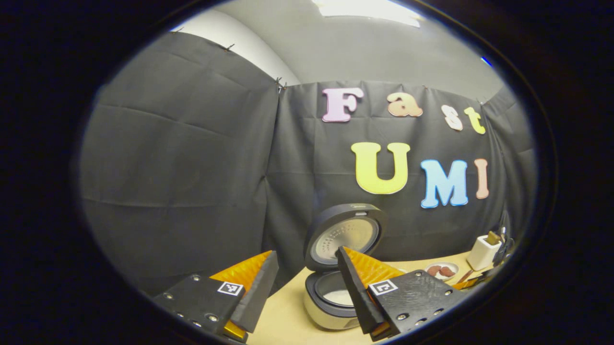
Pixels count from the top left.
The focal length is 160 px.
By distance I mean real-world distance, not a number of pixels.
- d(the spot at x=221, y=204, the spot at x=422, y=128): 125.0 centimeters
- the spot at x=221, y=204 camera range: 65.4 centimeters
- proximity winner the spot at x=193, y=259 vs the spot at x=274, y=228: the spot at x=193, y=259
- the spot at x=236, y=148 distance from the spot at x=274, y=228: 60.0 centimeters
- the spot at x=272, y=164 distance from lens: 98.2 centimeters
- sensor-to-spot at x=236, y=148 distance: 77.2 centimeters
